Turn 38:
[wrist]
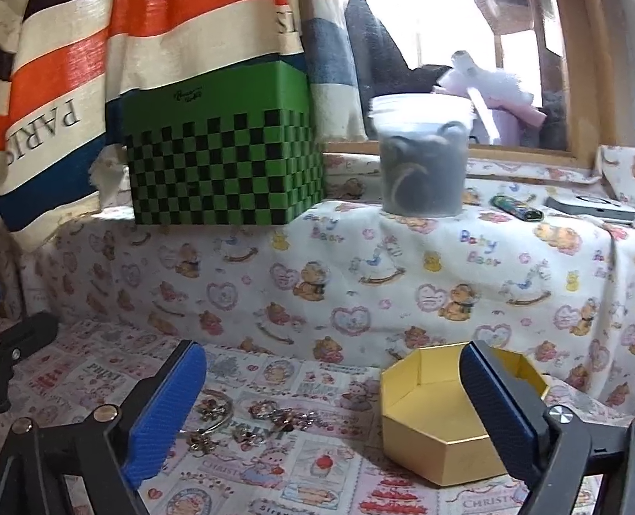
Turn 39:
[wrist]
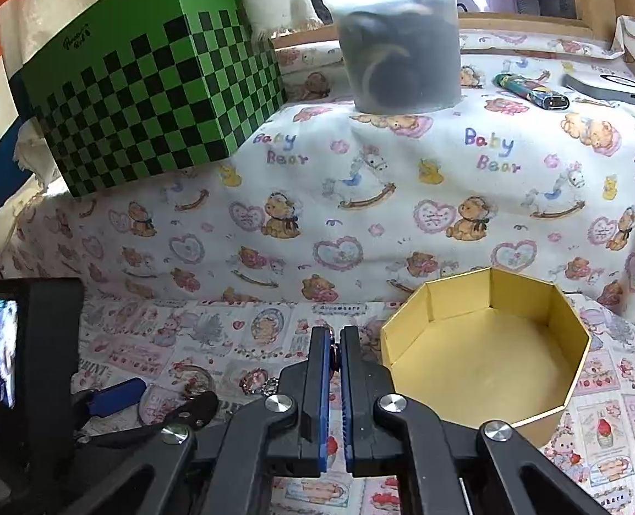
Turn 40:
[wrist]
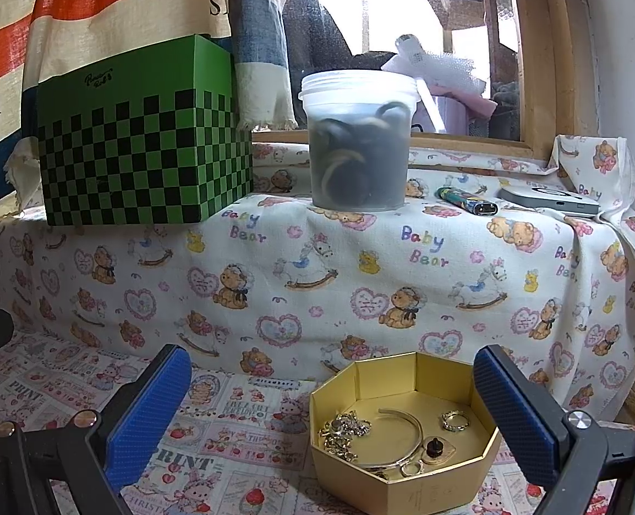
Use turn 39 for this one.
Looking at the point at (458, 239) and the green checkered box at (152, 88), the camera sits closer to the green checkered box at (152, 88).
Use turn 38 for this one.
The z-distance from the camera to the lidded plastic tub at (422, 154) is 257 mm.
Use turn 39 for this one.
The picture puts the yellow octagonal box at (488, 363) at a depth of 190 mm.
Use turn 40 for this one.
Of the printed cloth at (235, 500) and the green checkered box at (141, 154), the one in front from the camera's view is the printed cloth.
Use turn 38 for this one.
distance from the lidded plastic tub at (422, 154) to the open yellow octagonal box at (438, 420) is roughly 212 mm
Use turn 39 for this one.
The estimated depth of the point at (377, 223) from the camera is 225 mm.
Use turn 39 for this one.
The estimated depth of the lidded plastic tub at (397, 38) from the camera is 161 mm.
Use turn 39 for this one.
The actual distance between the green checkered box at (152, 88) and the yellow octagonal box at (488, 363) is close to 269 mm.
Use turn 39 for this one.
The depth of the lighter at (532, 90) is 173 mm.
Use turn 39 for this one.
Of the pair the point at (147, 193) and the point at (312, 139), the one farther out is the point at (147, 193).
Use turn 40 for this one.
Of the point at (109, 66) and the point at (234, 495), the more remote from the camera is the point at (109, 66).
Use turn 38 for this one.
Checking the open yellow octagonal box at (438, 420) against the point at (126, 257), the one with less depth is the open yellow octagonal box at (438, 420).
